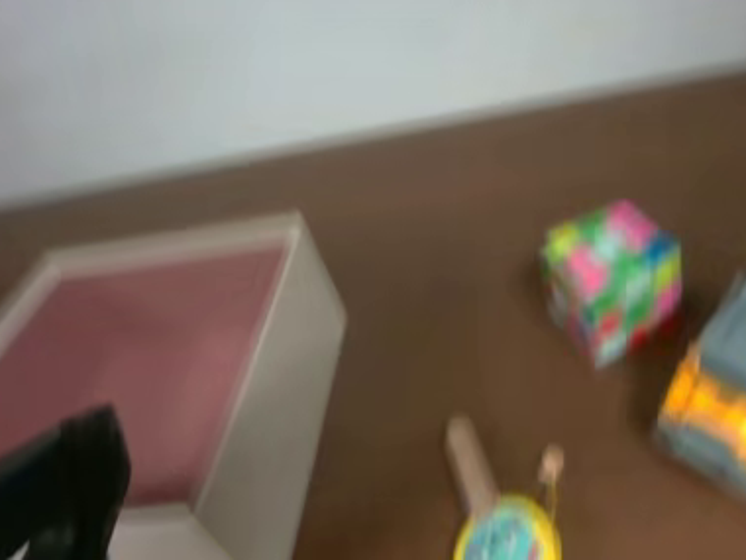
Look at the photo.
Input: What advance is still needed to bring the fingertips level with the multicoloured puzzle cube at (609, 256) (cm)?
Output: Approx. 24.1cm
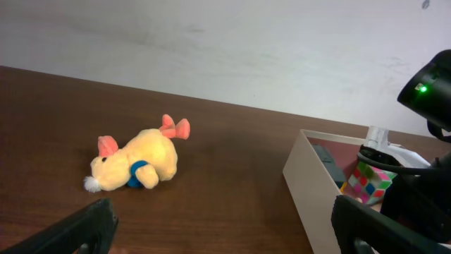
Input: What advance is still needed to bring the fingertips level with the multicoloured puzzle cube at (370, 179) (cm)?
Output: Approx. 23.1cm
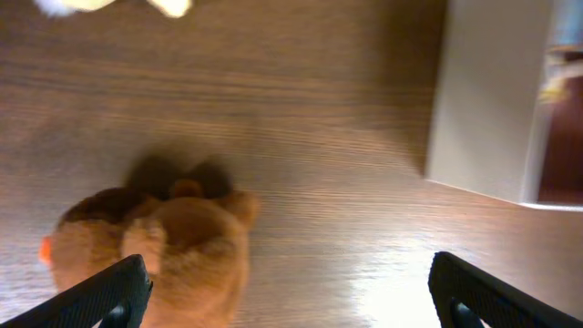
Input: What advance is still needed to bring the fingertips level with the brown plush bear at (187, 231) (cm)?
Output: Approx. 5.2cm
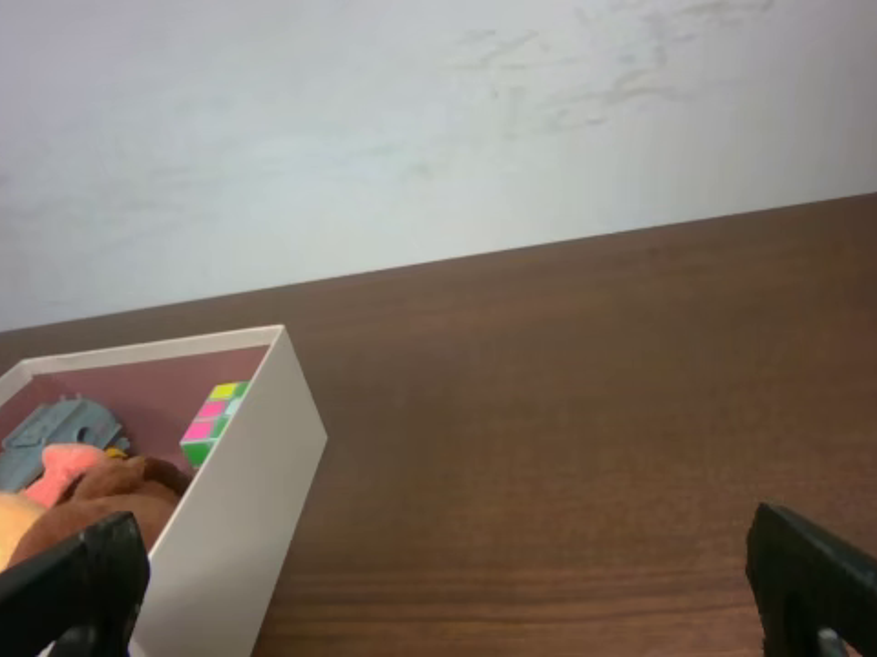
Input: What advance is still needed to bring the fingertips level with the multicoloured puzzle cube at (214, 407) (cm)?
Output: Approx. 23.3cm
